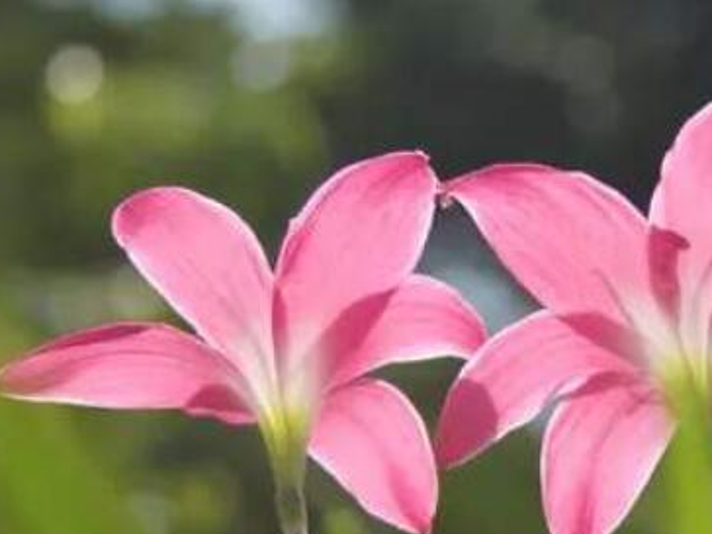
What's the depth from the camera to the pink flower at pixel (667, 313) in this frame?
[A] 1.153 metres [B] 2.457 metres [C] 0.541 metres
C
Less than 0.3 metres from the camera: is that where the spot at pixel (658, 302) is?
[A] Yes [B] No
B
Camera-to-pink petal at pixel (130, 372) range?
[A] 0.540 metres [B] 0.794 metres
A
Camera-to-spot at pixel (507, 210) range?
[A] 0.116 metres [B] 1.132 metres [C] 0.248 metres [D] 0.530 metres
D
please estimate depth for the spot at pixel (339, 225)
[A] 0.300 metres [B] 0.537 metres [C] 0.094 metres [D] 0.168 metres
B
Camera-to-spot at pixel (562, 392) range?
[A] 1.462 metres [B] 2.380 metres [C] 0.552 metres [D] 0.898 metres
C
